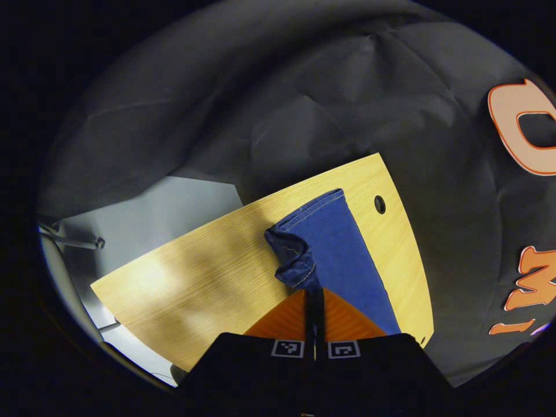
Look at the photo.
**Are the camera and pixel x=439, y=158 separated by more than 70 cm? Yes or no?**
No.

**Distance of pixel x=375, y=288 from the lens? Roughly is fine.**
About 38 cm.

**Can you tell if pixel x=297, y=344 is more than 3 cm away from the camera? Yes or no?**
Yes.

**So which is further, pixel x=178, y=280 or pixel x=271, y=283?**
Pixel x=271, y=283 is more distant.

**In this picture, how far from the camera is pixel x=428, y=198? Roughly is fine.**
Its depth is about 43 cm.

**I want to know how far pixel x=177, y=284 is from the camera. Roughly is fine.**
I'd say 21 cm.

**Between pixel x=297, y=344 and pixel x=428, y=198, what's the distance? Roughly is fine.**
Approximately 59 cm.

